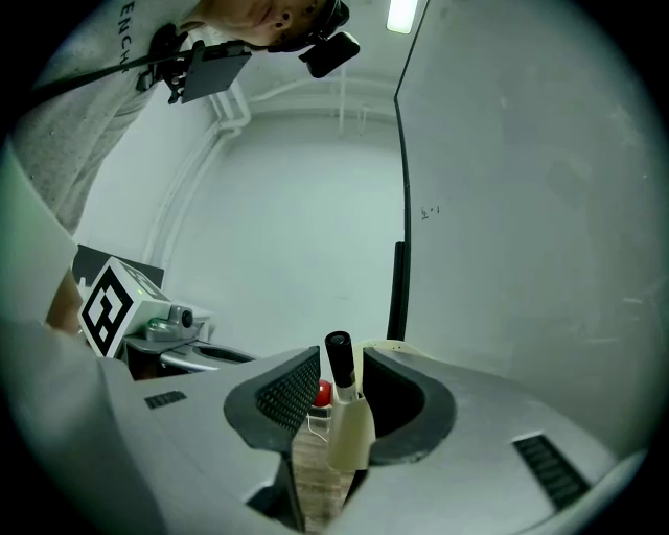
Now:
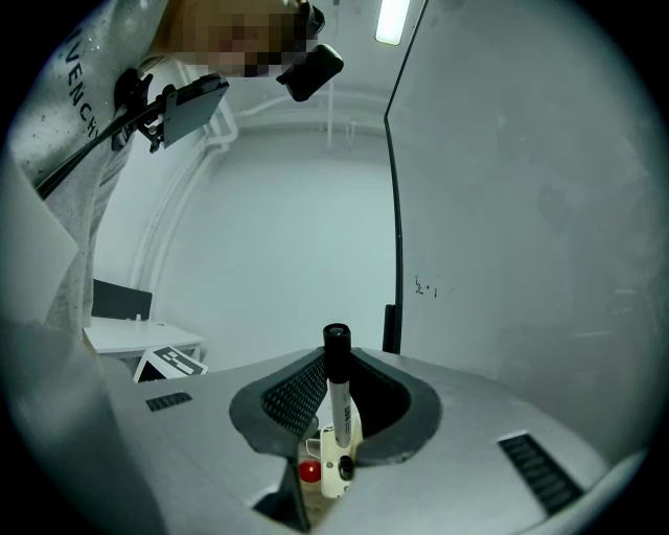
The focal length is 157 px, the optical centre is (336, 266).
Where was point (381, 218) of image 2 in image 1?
[390, 203]
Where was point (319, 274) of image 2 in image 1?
[328, 254]
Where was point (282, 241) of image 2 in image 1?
[293, 222]
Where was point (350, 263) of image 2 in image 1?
[359, 245]
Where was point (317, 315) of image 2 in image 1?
[324, 293]
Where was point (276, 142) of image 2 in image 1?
[288, 127]
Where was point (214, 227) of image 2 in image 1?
[226, 207]
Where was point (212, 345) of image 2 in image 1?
[221, 321]
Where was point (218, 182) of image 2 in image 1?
[231, 165]
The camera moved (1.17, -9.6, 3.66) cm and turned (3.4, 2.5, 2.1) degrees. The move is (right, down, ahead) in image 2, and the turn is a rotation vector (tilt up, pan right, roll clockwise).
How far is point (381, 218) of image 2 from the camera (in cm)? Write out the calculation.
Match in image 1: (390, 203)
Lens distortion: small
Without the rotation = (390, 203) rotated by (-3.4, -2.5, -2.1) degrees = (379, 213)
Shift in y = 213 - 218 = -5 px, too small to triangulate
Depth ≈ 162.4 cm
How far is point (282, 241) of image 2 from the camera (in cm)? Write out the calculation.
Match in image 1: (293, 222)
Lens distortion: small
Without the rotation = (293, 222) rotated by (-3.4, -2.5, -2.1) degrees = (285, 233)
Shift in y = 233 - 241 = -8 px, too small to triangulate
Depth ≈ 150.8 cm
